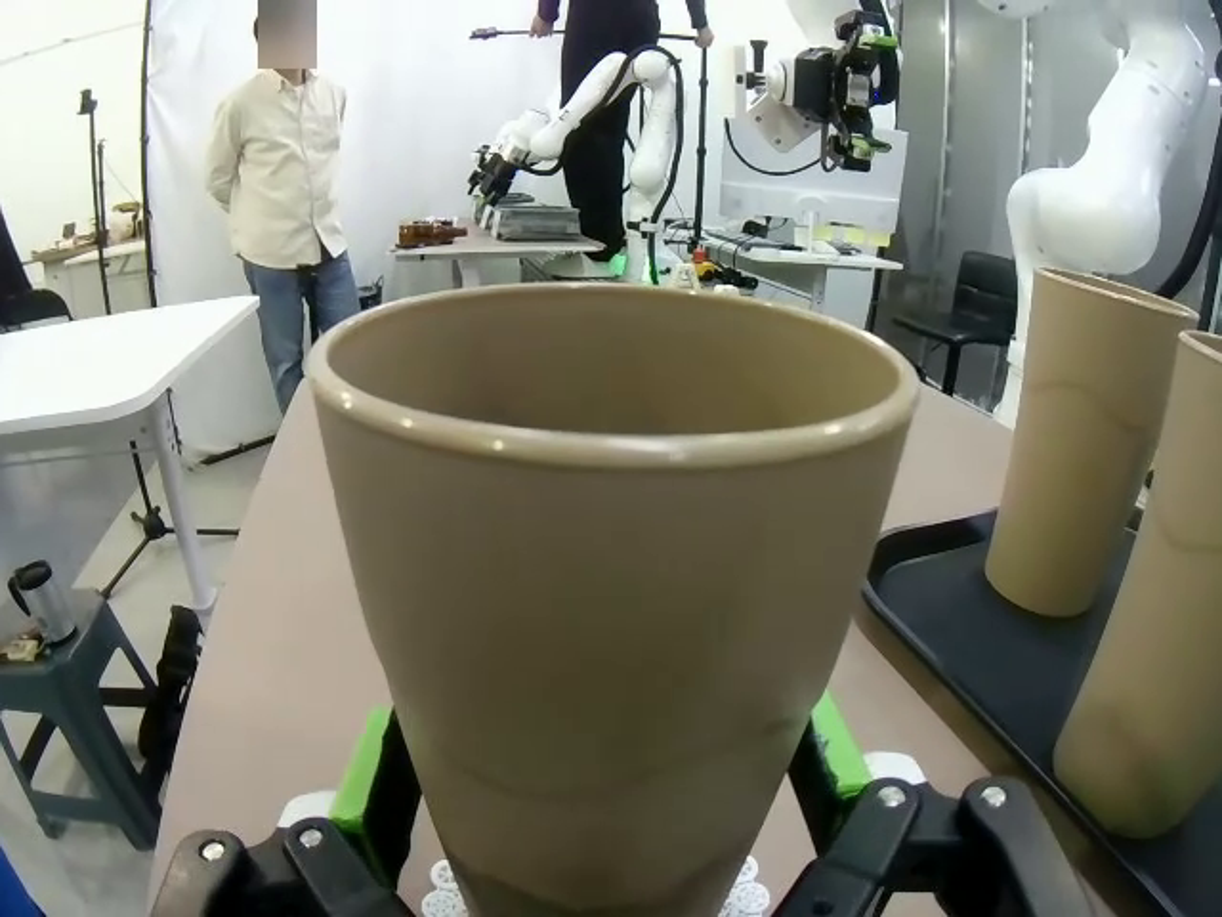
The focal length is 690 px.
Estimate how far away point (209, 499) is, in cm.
217.0
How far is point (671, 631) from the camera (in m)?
0.063
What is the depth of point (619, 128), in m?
1.879
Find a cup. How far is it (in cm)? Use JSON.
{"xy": [611, 554], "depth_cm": 5.8}
